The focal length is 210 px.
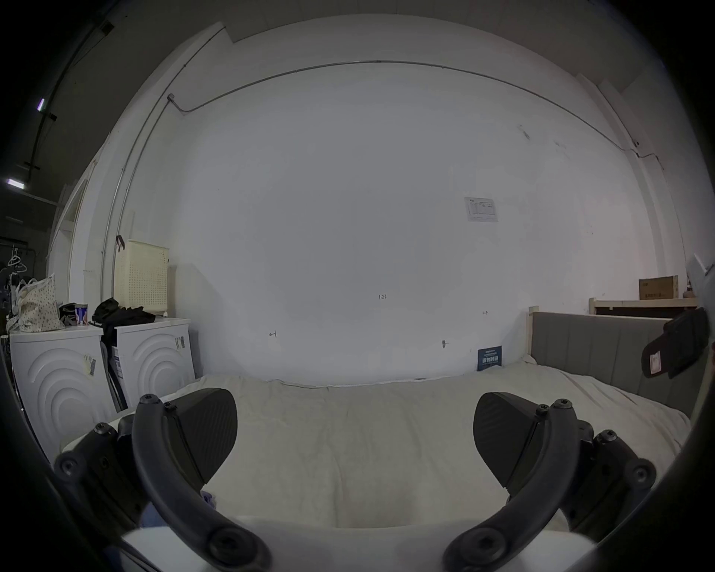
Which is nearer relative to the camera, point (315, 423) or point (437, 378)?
point (315, 423)

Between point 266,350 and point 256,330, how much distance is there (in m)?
0.141

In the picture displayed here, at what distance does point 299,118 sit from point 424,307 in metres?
1.617

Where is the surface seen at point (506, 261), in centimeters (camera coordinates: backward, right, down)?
(-112.2, 93.6, -15.8)

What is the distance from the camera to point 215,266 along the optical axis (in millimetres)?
1228

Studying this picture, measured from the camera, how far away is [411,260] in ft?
3.792

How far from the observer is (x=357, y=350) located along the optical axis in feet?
3.736

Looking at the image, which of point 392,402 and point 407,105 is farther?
point 407,105

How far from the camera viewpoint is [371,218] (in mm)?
1179

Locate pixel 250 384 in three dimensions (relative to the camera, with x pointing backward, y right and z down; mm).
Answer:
(-964, -574, 520)

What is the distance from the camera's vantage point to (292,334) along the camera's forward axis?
1.167 metres

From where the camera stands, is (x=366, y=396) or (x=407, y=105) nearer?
(x=366, y=396)

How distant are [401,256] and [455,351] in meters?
0.634

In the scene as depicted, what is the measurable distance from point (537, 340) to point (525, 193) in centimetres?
103.3

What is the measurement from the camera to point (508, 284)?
3.653ft

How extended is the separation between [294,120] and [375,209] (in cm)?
100.8

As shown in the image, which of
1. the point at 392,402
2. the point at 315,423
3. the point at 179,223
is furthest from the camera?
the point at 179,223

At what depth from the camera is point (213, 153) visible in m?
1.280

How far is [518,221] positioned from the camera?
112.8cm

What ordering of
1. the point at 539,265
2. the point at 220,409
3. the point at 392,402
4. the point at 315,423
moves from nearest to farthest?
the point at 220,409, the point at 315,423, the point at 392,402, the point at 539,265

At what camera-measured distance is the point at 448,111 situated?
46.66 inches

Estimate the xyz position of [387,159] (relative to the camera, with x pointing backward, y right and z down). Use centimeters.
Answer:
(-119.1, 18.6, -81.1)

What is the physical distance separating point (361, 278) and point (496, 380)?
0.911m
